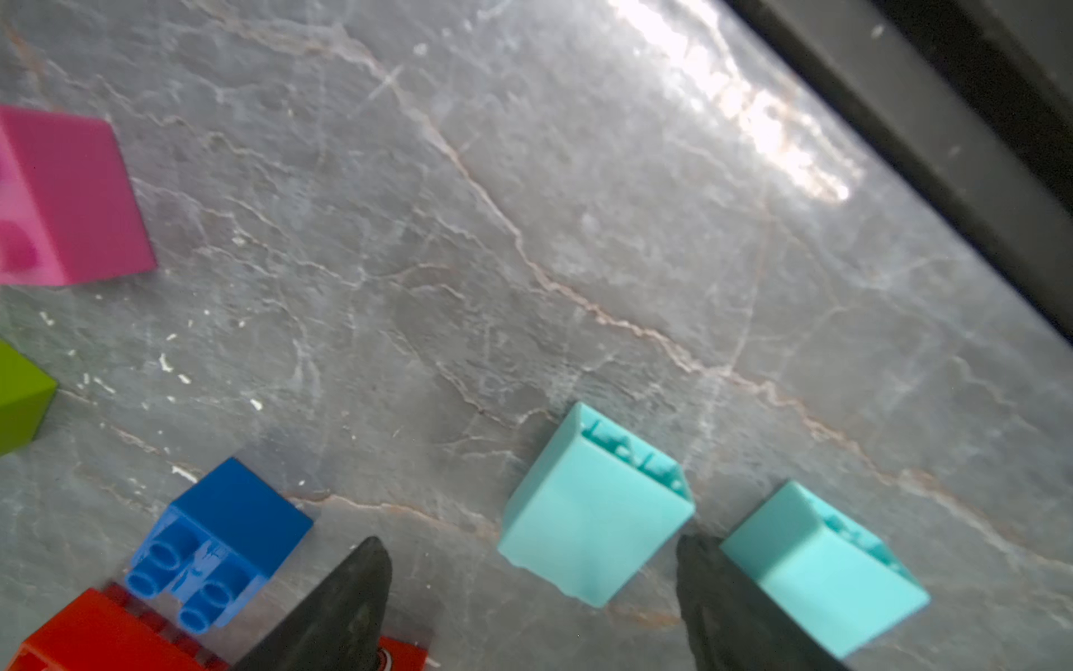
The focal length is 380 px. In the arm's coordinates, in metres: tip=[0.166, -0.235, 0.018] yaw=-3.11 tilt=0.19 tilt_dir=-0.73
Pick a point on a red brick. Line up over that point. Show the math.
Red brick: at (99, 636)
Spot straight below the gripper: (533, 549)
Gap right in the picture ≈ -0.157 m
Gap up in the picture ≈ -0.059 m
Picture right, in the arm's axes = (cos(yaw), sin(yaw)) = (cos(-3.11), sin(-3.11)) = (-1.000, -0.032)
Picture up, in the arm's axes = (-sin(yaw), cos(yaw)) = (0.032, -1.000)
Move = gap right × picture right + gap up × picture up = -0.157 × (-1.000, -0.032) + (-0.059) × (0.032, -1.000) = (0.155, 0.064) m
Target = tip + move = (0.166, -0.235) + (0.155, 0.064) = (0.321, -0.171) m
Distance to move = √(0.155² + 0.064²) = 0.168 m
Lined up before the move (within 0.02 m)? 0.168 ≥ 0.02, so no
